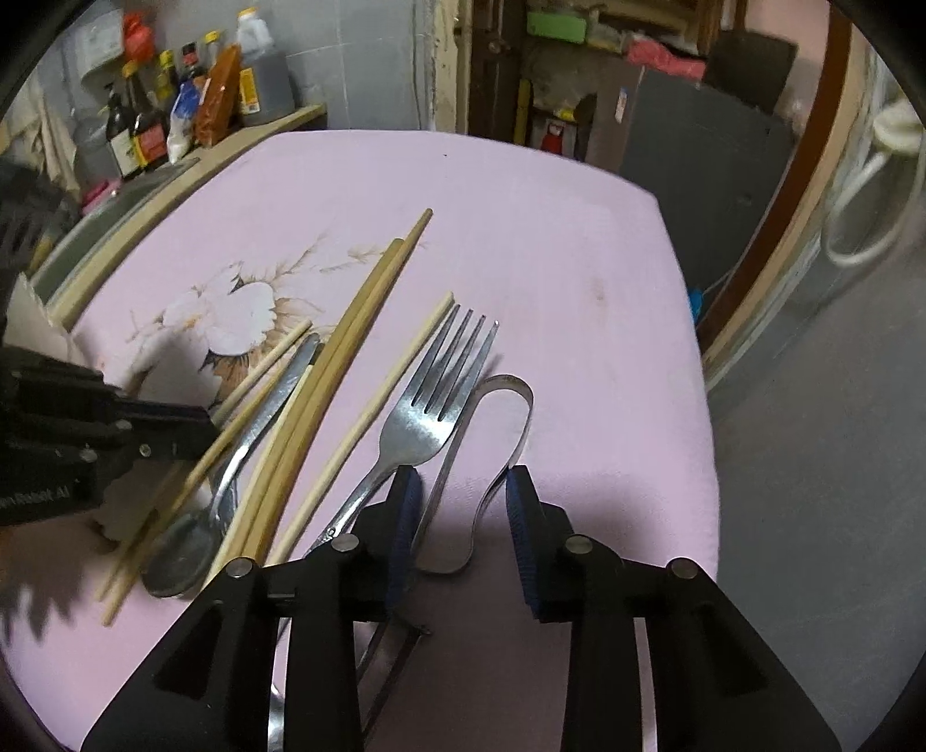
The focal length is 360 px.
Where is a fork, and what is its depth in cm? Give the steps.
Pixel: (422, 419)
Edges: (384, 424), (435, 454)
Size in the image = sqrt((435 - 384)^2 + (454 - 424)^2) = 59 px
Real size: about 2.4 cm
Distance from the camera = focal length * real size / size in the image = 360 * 2.4 / 59 = 14.6 cm
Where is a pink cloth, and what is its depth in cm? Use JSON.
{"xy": [551, 246], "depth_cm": 20.3}
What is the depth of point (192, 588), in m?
0.10
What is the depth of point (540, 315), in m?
0.17
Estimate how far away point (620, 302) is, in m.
0.18
